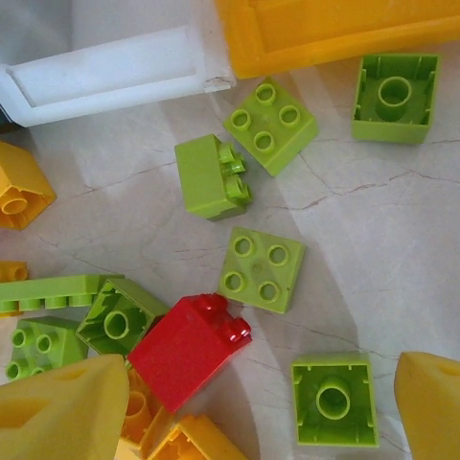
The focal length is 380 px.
The white bin @ (55,59) sits toward which compass direction, east or west, if this photo was taken with the camera level and looking south?
(a) west (b) east
(b)
Scanning this image right to left, as in Arabic, would you reach the yellow-orange brick @ (2,189) after or before the centre?
(a) after (b) before
(a)
To shift a zoomed-in viewing window from the green brick @ (272,125) over to the yellow-orange brick @ (2,189), would the window move left or right?
(a) left (b) right
(a)
